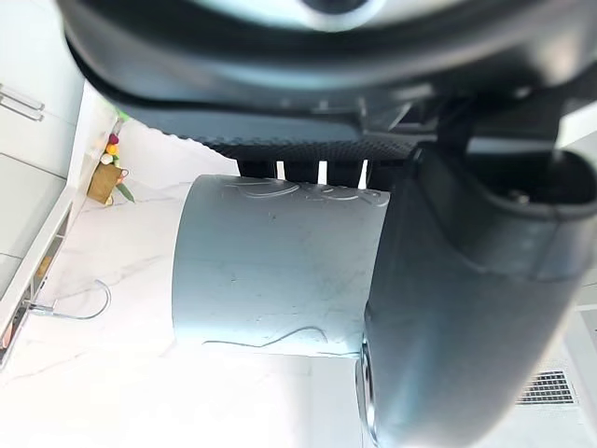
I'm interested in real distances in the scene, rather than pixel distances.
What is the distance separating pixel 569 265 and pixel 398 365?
3.8cm

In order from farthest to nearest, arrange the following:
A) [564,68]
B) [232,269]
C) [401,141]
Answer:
[232,269] > [401,141] > [564,68]

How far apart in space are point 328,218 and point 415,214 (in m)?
0.042

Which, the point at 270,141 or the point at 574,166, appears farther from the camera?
the point at 270,141

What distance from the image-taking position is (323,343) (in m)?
0.089

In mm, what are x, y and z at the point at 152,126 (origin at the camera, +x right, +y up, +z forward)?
(-37, 26, 65)

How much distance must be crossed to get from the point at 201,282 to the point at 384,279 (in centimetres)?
5.7

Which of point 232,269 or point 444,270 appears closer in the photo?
point 444,270

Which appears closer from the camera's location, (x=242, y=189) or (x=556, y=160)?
(x=556, y=160)

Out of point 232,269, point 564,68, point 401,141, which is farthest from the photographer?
point 232,269

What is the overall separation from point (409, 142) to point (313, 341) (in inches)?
2.53

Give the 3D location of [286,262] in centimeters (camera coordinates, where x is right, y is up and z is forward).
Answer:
(-0.8, -0.8, 8.9)

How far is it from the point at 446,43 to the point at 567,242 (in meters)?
0.035

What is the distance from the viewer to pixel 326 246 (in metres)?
0.090

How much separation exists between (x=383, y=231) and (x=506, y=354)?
0.111 ft

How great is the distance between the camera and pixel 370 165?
10.5 cm

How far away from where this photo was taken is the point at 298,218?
0.308 feet

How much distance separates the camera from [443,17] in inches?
1.59

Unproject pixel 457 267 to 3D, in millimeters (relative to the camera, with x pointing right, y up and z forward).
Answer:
(26, -5, 49)

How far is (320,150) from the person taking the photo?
0.293 ft

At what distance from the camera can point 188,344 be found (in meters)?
0.096

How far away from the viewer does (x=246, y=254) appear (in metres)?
0.090

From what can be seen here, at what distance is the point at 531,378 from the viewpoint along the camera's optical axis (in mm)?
56
